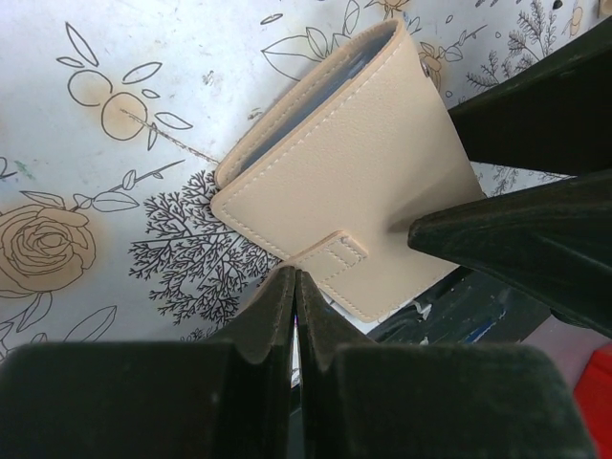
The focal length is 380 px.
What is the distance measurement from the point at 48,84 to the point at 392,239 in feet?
0.389

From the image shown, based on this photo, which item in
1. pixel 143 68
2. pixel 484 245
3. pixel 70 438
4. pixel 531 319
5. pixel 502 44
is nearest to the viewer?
pixel 70 438

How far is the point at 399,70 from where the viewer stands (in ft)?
0.344

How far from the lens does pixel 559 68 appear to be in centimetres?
12.5

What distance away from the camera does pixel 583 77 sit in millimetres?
125

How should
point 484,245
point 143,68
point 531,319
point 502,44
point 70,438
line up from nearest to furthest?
point 70,438
point 143,68
point 484,245
point 502,44
point 531,319

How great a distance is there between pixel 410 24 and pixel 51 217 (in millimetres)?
138

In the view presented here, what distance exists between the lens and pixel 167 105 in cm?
10.5

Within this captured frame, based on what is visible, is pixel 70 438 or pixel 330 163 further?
pixel 330 163

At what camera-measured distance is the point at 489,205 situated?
4.52 inches

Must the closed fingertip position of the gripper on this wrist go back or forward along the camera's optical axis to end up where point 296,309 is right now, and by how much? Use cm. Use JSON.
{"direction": "back", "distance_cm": 4.1}

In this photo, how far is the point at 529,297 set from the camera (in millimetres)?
308

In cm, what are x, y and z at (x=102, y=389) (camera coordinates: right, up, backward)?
(-1.7, -1.3, -3.1)

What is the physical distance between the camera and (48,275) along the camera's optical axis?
10.4 centimetres

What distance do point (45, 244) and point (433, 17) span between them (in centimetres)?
15.7

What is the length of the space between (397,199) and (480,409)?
10.9 cm

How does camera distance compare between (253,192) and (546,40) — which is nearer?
(253,192)

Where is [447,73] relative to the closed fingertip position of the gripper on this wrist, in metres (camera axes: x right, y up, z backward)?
(0.066, 0.087, -0.011)

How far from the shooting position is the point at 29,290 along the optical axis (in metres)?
0.103

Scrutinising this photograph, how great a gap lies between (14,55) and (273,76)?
0.067 m

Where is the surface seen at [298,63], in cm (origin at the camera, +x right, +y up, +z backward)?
(0.0, 5.5, -12.2)

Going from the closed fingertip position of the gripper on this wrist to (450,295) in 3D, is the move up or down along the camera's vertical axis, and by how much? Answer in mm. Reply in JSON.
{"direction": "down", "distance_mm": 22}

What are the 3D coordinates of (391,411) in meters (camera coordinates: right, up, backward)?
(0.008, -0.015, -0.031)

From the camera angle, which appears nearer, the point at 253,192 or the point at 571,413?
the point at 571,413

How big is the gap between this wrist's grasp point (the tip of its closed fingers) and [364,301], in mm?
39

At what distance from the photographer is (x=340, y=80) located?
12.1 cm

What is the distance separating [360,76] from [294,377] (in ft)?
0.268
